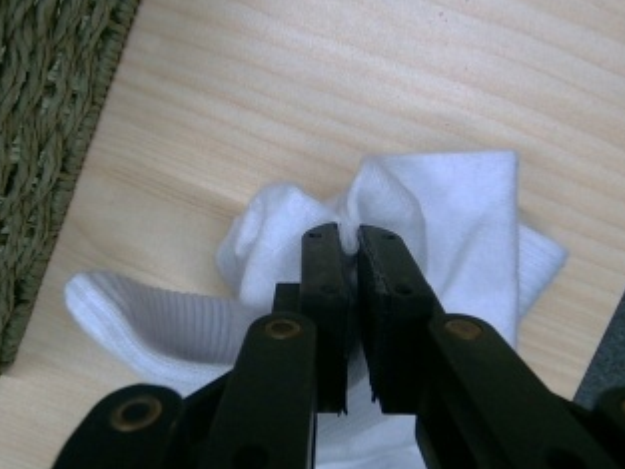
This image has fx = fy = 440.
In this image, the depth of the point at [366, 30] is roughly 154 mm.
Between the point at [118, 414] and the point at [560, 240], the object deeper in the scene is the point at [560, 240].
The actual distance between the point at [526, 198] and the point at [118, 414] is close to 149 mm.
